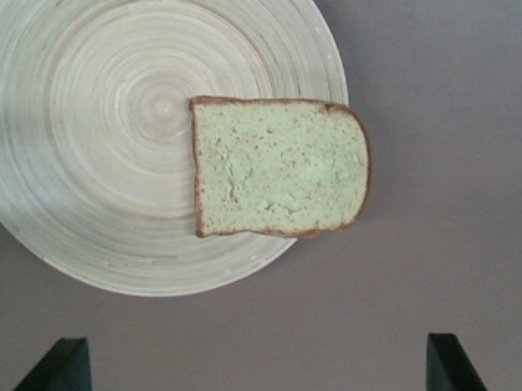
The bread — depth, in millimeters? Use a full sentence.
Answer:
From where the picture was taken, the bread is about 451 millimetres away.
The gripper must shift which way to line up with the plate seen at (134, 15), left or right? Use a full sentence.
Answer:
The lateral correction needed for the plate is to the left.
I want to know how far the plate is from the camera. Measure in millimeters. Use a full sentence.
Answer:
The depth at the plate is 455 millimetres.
